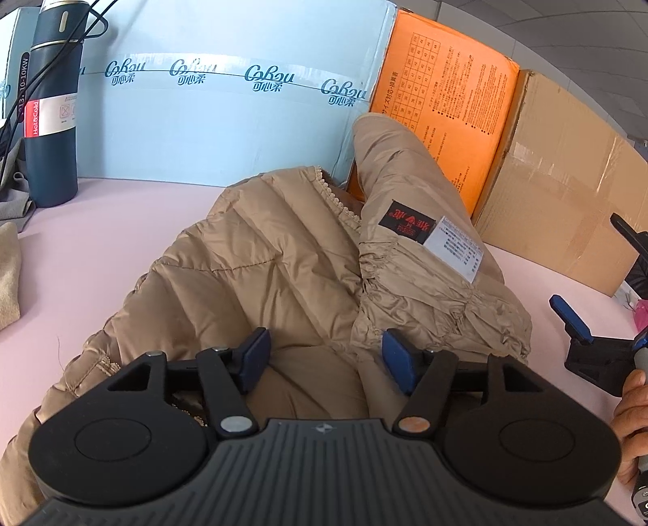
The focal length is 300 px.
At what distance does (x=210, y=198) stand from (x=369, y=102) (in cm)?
21.8

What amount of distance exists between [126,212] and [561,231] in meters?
0.603

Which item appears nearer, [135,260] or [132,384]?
[132,384]

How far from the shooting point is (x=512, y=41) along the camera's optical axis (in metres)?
2.573

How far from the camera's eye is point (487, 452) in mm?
46

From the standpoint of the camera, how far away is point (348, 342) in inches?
6.19

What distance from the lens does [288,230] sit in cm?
20.6

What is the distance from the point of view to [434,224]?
16.7 cm

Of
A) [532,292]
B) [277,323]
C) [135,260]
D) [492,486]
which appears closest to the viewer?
[492,486]

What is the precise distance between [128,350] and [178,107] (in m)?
0.289

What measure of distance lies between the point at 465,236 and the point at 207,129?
294mm

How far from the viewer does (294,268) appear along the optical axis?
0.623 feet

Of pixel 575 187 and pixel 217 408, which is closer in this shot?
pixel 217 408

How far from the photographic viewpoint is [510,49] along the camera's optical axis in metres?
2.637

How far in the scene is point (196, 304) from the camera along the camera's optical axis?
146 mm

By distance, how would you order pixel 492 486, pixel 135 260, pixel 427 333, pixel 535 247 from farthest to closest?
pixel 535 247, pixel 135 260, pixel 427 333, pixel 492 486

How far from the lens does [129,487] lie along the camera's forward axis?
0.034 m

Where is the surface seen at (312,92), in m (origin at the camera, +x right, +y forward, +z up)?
(-0.014, 0.307, 0.193)

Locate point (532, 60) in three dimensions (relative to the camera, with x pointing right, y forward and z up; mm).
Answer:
(2782, 2636, 2708)

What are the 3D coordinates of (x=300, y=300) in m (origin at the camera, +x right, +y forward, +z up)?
(-0.014, 0.179, -0.022)

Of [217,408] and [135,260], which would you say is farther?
[135,260]

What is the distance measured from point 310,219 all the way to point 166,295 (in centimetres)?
12.0

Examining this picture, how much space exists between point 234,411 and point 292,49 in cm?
34.3
